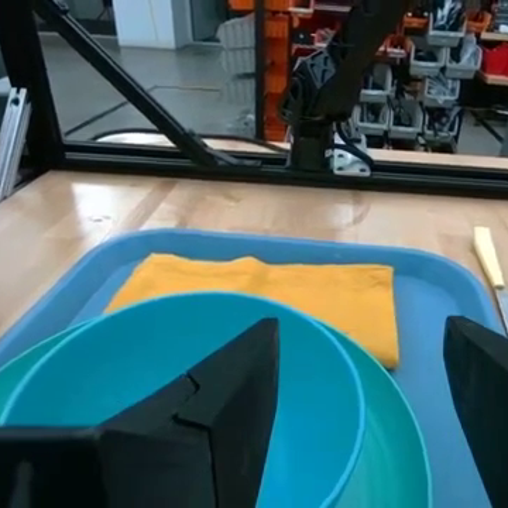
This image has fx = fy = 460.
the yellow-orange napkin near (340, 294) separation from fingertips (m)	0.278
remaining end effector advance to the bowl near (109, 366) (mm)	102
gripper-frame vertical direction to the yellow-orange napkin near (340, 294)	down
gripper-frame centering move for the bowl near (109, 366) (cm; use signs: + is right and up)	-11.7, -7.8
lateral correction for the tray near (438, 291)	right
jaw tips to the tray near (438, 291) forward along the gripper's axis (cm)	28.6
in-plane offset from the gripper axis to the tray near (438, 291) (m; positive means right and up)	0.100, -0.121
